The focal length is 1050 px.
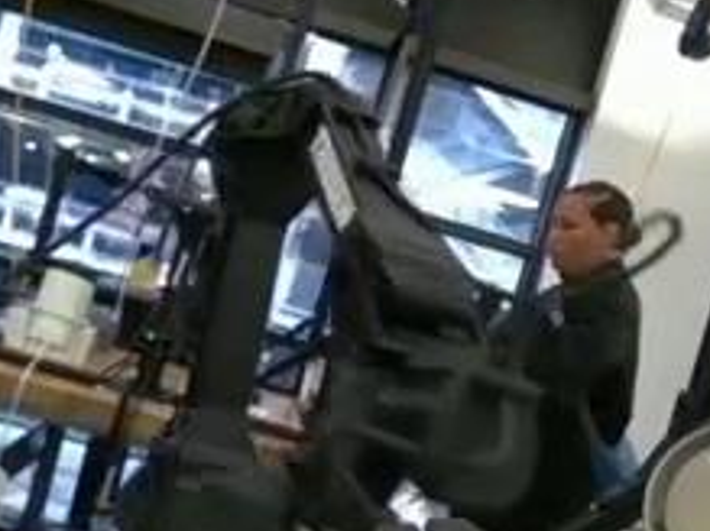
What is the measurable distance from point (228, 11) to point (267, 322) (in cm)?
371.3

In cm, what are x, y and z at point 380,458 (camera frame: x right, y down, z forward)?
(1.2, 9.5, 51.1)

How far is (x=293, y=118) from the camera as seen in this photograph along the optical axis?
733 millimetres

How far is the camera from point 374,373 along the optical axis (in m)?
0.535

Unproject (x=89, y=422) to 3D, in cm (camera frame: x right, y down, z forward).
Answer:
(-57.1, 33.9, 222.2)

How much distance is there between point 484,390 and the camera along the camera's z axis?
49.9 centimetres

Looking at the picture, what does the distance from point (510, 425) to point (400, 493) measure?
63mm

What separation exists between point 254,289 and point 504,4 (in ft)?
12.343

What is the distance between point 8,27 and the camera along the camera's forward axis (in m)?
4.290

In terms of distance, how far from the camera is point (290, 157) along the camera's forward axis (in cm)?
74.9

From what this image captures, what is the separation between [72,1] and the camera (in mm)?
4296

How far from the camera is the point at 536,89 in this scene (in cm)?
431.1

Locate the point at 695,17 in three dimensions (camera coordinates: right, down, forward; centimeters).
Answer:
(120.2, -86.5, 384.9)

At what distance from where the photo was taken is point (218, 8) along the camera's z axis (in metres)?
4.285

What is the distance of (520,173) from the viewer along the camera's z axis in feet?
14.290
